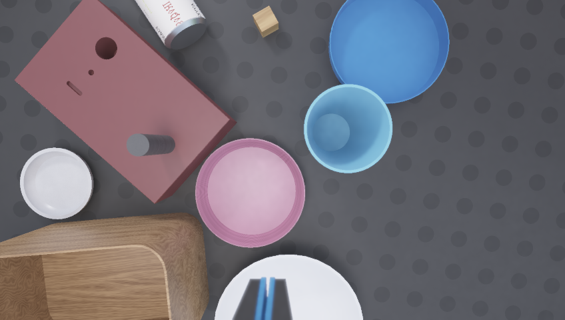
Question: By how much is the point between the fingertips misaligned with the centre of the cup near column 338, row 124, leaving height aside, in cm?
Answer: 8.7 cm

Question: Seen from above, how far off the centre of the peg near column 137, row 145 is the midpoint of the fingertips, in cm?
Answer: 12.5 cm

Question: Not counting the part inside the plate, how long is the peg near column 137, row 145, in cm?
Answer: 6.9 cm

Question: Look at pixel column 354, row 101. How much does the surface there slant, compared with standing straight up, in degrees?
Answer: 8 degrees

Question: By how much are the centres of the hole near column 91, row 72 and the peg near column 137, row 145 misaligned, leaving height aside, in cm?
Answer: 10.5 cm

